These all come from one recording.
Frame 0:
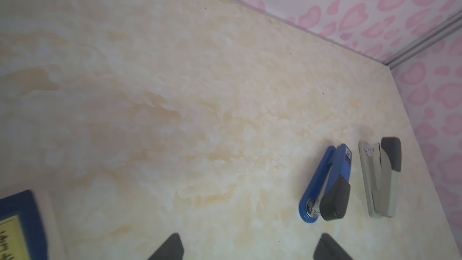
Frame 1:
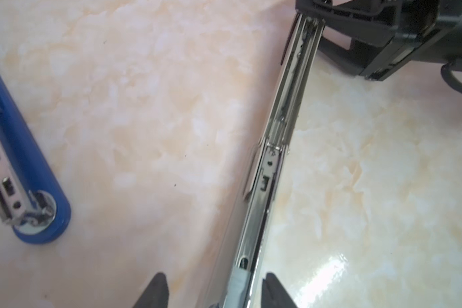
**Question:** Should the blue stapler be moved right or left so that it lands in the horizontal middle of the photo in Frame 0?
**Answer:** left

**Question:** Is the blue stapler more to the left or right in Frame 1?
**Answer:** left

